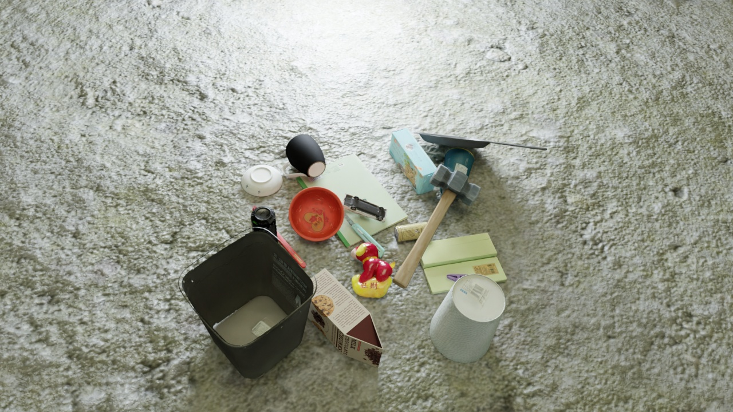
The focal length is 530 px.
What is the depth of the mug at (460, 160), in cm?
136.7
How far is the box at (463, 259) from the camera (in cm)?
122.8
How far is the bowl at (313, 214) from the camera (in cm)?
124.7
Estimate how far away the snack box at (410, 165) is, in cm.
138.2
